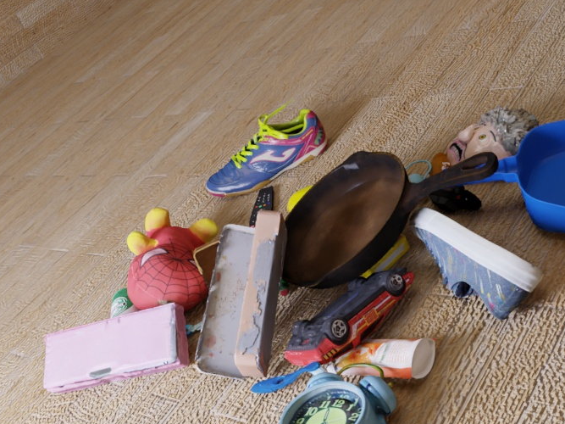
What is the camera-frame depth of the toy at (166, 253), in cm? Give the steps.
Edge pixels: (156, 207), (156, 306)
Physical size across the line of sight ≈ 15.5 cm
Size in the image = 306 − 207 = 99 px
Focal length ≈ 780 px
Distance from the camera = focal length × physical size ÷ size in the image = 780 × 15.5 ÷ 99 = 122.1 cm
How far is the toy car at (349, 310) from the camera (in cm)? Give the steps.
Edge pixels: (287, 360), (411, 272)
Physical size across the line of sight ≈ 19.0 cm
Size in the image = √((411 − 287)² + (360 − 272)²) = 152 px
Distance from the camera = focal length × physical size ÷ size in the image = 780 × 19.0 ÷ 152 = 97.5 cm
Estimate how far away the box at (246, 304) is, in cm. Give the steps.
Edge pixels: (262, 210), (229, 377)
Physical size across the line of sight ≈ 22.2 cm
Size in the image = √((262 − 229)² + (377 − 210)²) = 170 px
Distance from the camera = focal length × physical size ÷ size in the image = 780 × 22.2 ÷ 170 = 101.9 cm
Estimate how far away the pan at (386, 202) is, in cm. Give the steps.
Edge pixels: (309, 287), (486, 152)
Physical size across the line of sight ≈ 29.4 cm
Size in the image = √((486 − 309)² + (287 − 152)²) = 223 px
Distance from the camera = focal length × physical size ÷ size in the image = 780 × 29.4 ÷ 223 = 102.8 cm
